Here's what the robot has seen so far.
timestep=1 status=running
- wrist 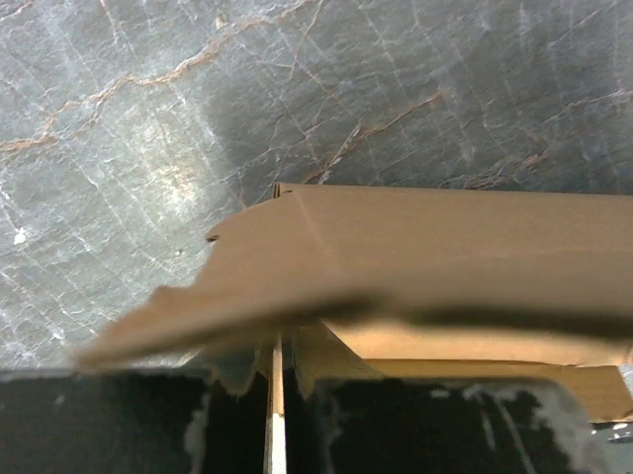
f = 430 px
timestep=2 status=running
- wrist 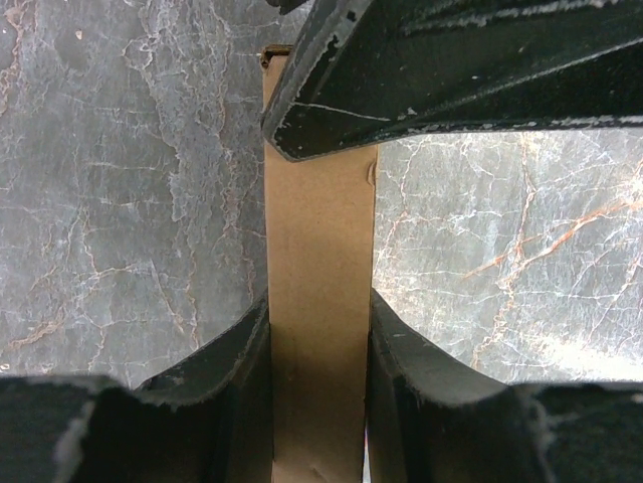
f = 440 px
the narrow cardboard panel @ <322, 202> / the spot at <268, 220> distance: 0.013 meters
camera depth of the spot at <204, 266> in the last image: 0.188 meters
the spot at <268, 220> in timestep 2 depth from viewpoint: 0.100 meters
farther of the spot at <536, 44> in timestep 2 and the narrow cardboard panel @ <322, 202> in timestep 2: the narrow cardboard panel @ <322, 202> in timestep 2
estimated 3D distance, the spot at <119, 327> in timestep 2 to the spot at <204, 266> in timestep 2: 0.048 meters
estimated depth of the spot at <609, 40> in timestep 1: 0.149 meters
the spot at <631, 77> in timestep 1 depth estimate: 0.155 meters
